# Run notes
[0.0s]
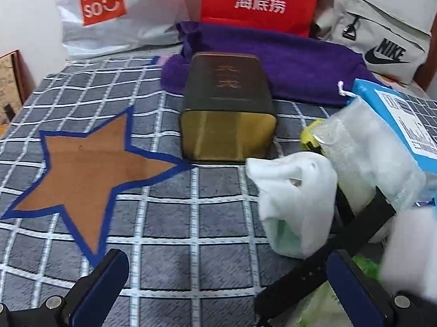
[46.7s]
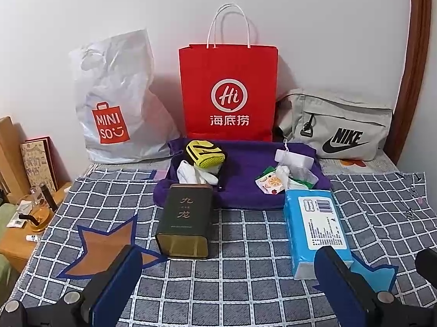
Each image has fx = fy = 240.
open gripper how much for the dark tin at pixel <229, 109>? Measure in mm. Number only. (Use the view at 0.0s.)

74

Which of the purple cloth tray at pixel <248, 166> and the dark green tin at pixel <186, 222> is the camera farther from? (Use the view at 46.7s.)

purple cloth tray

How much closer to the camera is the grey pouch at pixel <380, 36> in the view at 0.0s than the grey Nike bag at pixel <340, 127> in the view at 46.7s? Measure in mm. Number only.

194

